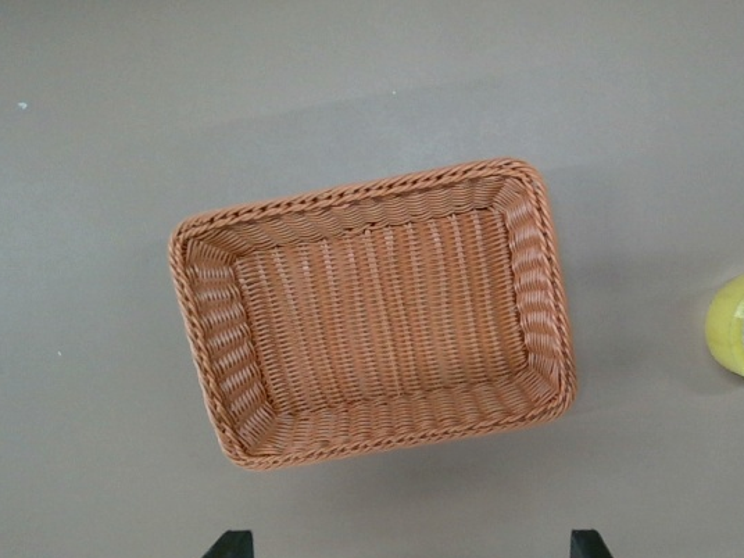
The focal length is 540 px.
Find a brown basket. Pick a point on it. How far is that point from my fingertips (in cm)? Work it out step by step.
Where the fingertips would meet: at (413, 542), depth ~ 16.4 cm
Brown basket: at (379, 315), depth ~ 54.3 cm
Ahead = object depth - fingertip depth = 54.3 - 16.4 = 37.9 cm
Right of the fingertips ~ -5.8 cm
Down from the fingertips ~ -8.6 cm
Straight-line distance = sqrt(ahead**2 + right**2 + down**2) = sqrt(37.9**2 + (-5.8)**2 + (-8.6)**2) = 39.3 cm
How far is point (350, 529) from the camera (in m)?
0.583
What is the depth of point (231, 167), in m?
0.520
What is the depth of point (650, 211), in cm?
53.0
